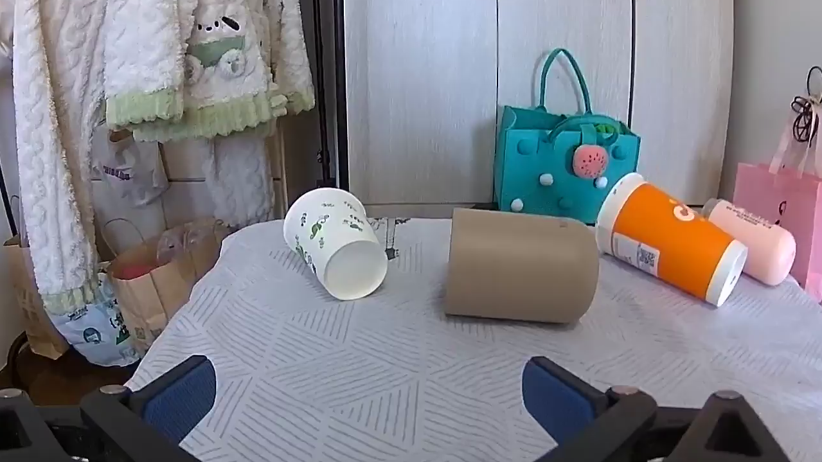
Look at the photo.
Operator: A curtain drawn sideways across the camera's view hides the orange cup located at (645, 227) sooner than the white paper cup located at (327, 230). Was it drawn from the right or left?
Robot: right
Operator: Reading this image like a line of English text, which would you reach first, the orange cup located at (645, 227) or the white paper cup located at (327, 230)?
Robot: the white paper cup
